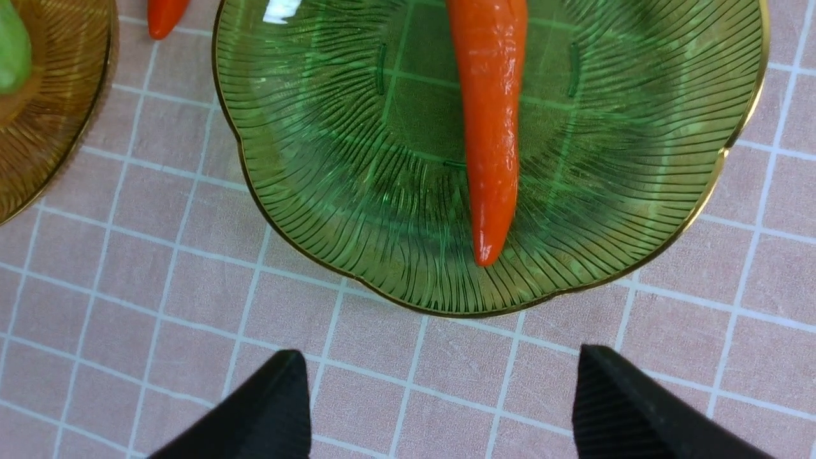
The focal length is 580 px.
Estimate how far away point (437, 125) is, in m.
0.307
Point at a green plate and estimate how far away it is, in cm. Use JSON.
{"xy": [319, 159], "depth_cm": 30.9}
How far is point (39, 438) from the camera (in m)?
0.340
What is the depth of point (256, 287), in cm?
32.0
